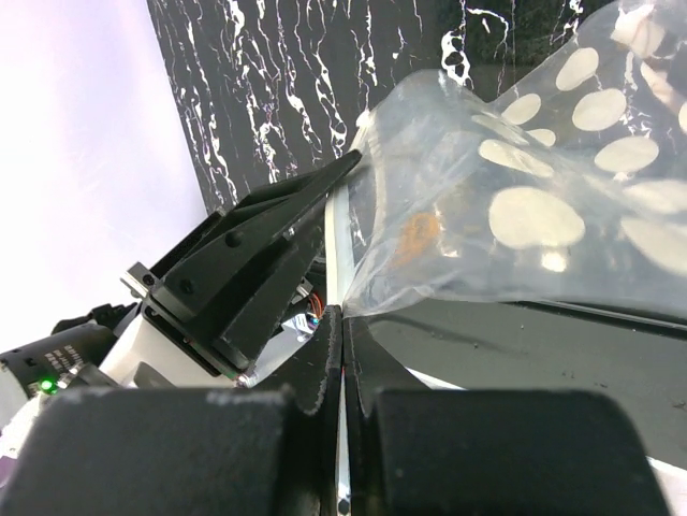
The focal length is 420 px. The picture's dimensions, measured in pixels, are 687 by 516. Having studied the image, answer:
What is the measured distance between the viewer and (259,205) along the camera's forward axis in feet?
0.774

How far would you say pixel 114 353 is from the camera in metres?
0.191

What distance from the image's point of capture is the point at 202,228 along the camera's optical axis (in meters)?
0.241

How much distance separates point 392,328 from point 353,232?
13.27 inches

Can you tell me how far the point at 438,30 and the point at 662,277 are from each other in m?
0.262

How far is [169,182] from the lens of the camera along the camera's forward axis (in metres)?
0.772

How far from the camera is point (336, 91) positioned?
454mm

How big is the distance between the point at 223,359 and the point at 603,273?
29.0 centimetres

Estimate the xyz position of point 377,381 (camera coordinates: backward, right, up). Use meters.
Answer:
(-0.083, 0.006, -0.023)

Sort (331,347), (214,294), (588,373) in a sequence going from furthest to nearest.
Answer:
1. (588,373)
2. (214,294)
3. (331,347)

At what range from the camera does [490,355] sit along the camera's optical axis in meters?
0.435

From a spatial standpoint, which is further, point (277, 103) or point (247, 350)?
point (277, 103)

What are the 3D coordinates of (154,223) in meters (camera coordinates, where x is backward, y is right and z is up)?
(-0.764, -0.354, 0.072)

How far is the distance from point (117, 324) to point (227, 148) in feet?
1.421

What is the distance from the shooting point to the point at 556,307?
1.213 feet

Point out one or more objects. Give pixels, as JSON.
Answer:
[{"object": "bag", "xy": [536, 215]}]

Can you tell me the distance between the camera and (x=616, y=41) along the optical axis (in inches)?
10.72

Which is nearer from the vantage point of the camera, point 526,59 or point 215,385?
point 215,385
